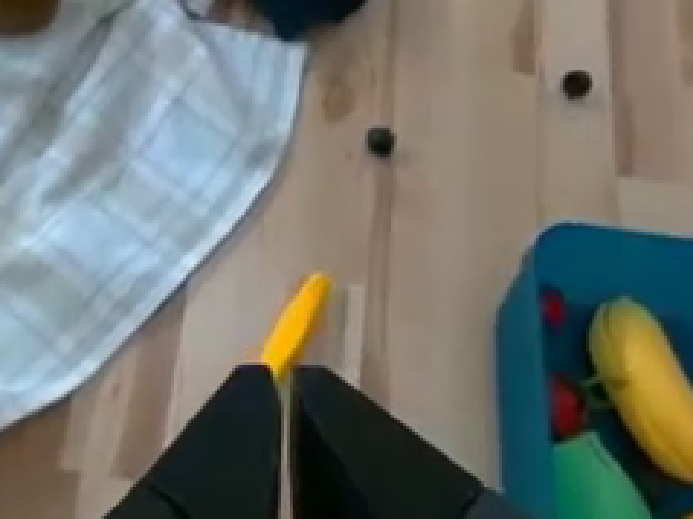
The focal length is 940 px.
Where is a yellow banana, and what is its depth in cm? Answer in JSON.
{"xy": [665, 416], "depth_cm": 42.3}
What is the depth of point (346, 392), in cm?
9.9
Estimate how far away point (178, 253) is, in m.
0.47
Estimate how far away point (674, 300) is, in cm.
45.7
